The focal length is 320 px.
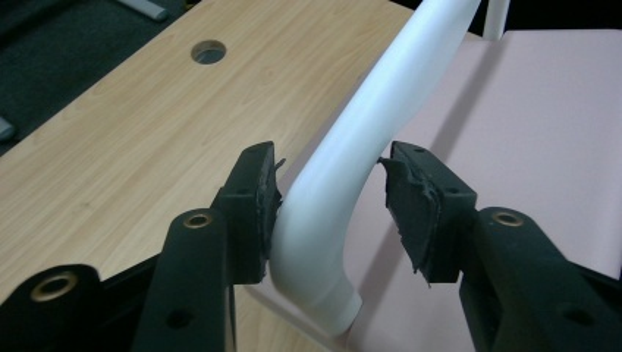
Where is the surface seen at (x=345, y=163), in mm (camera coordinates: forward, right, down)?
(98, 10, -4)

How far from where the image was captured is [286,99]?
0.414 metres

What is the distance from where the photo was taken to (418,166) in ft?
0.303

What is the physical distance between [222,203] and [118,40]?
1.635 meters

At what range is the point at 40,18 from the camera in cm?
140.7

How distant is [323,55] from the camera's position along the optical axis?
17.78 inches

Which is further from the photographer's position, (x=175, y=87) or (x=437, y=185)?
(x=175, y=87)

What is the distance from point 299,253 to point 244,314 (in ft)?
0.751

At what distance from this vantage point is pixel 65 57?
4.296 feet

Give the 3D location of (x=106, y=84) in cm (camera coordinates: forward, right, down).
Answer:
(41.7, -27.0, -12.1)

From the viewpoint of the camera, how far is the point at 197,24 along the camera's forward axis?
0.475 metres

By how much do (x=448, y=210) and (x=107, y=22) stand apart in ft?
5.836

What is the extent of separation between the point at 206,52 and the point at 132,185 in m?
0.218

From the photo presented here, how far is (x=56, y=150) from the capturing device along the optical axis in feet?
1.206

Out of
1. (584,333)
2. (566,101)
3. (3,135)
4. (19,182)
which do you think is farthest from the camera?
(3,135)

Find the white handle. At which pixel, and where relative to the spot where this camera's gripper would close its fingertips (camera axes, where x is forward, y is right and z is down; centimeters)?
(345, 198), offset (-1.5, 0.1, -0.1)

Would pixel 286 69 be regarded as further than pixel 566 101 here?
Yes

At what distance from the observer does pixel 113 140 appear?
1.235ft
